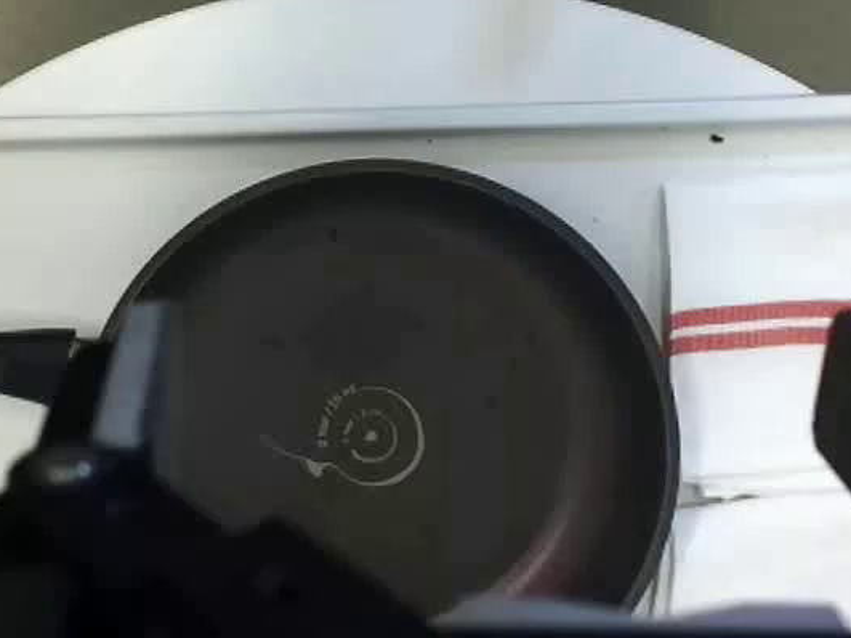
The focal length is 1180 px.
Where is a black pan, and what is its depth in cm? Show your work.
Pixel: (425, 390)
Edge pixels: (153, 261), (673, 490)
Size in pixels = √((673 − 153)² + (490 − 261)²) = 568 px
Actual size ≈ 30.8 cm
Depth = focal length × actual size ÷ size in pixels = 1180 × 30.8 ÷ 568 = 64.0 cm
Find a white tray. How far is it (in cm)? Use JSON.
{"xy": [61, 189], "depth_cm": 69.1}
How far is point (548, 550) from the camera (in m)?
0.671
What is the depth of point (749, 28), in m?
1.429
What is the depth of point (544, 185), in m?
0.663
